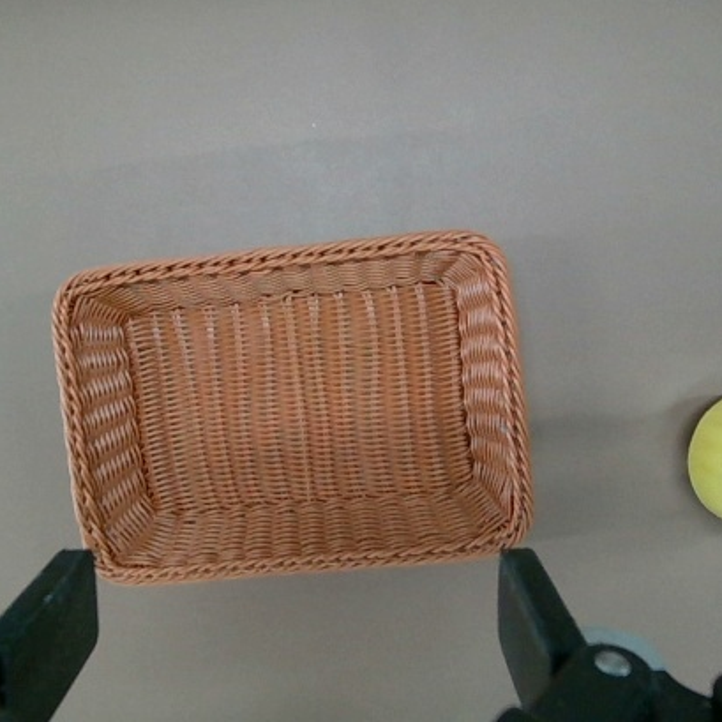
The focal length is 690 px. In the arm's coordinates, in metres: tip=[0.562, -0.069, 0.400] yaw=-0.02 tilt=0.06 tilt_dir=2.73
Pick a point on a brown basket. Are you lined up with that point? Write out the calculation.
Brown basket: pixel (304, 408)
Spot straight below the gripper: (355, 351)
Gap right in the picture ~ -0.042 m
Gap up in the picture ~ -0.046 m
Picture right, in the arm's axes = (cos(yaw), sin(yaw)) = (cos(-0.02), sin(-0.02)) = (1.000, -0.020)
Picture up, in the arm's axes = (-sin(yaw), cos(yaw)) = (0.020, 1.000)
Move = gap right * picture right + gap up * picture up = -0.042 * (1.000, -0.020) + (-0.046) * (0.020, 1.000) = (-0.043, -0.045) m
Goal = tip + move = (0.562, -0.069) + (-0.043, -0.045) = (0.519, -0.114) m
Distance to move = sqrt((-0.043)**2 + (-0.045)**2) = 0.062 m
Lined up (within 0.02 m)? 0.062 >= 0.02, so no
